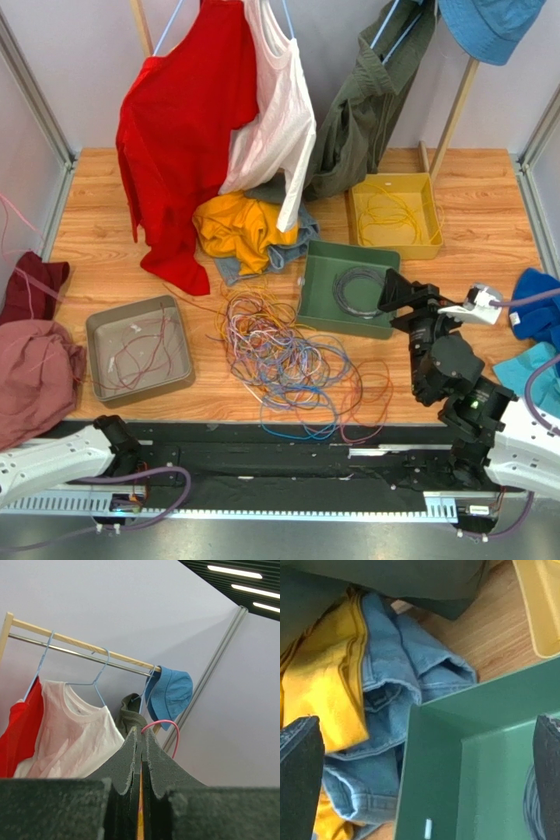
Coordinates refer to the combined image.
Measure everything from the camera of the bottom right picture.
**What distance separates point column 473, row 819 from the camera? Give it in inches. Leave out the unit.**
16.6

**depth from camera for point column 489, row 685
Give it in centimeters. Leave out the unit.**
40.4

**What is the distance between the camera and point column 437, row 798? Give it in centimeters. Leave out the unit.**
42.0

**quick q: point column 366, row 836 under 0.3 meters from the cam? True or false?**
False

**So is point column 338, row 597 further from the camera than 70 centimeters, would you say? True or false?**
False

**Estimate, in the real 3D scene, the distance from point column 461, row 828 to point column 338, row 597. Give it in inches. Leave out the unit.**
8.2

